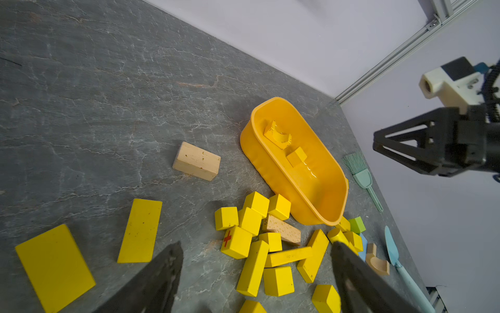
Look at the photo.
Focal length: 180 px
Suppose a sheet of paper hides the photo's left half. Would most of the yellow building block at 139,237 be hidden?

Yes

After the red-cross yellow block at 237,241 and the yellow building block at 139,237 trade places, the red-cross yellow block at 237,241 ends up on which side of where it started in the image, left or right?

Left

